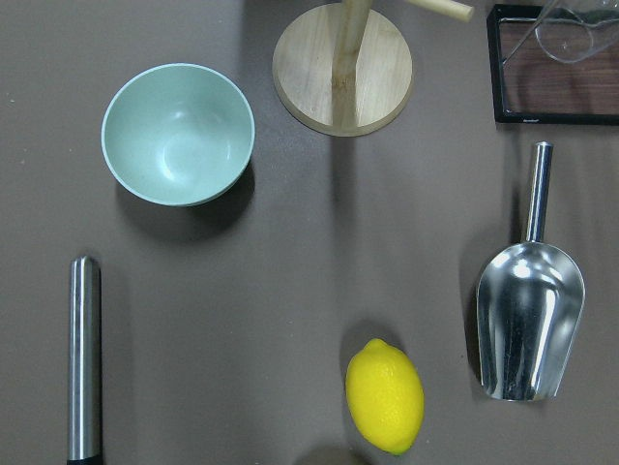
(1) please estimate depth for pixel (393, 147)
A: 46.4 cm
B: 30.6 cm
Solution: A
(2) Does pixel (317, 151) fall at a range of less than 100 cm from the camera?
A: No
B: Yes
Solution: B
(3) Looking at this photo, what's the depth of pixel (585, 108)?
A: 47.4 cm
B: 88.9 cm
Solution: A
